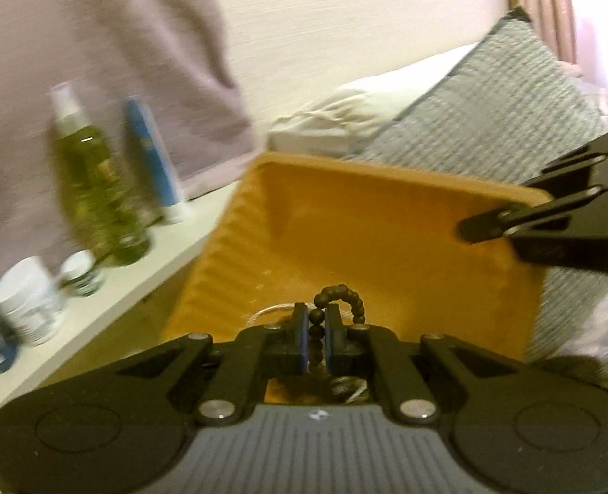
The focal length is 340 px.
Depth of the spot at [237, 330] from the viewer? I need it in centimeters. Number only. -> 32.4
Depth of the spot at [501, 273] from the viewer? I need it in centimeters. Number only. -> 23.1
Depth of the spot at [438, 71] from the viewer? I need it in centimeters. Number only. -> 55.1
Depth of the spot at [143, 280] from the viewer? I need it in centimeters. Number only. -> 28.2
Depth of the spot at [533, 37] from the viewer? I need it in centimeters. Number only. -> 32.5
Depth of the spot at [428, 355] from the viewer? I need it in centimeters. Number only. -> 8.4
